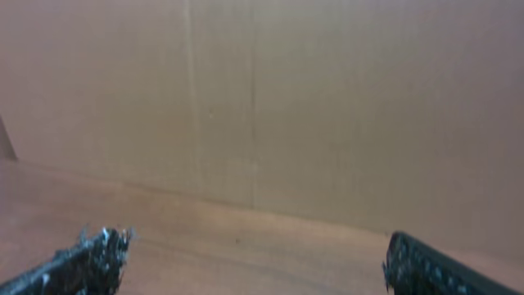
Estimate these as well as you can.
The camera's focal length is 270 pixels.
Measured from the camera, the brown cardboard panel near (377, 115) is 47 cm away.
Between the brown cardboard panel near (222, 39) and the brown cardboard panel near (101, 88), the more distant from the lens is the brown cardboard panel near (101, 88).
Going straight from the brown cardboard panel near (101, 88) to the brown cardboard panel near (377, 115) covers 63 cm.
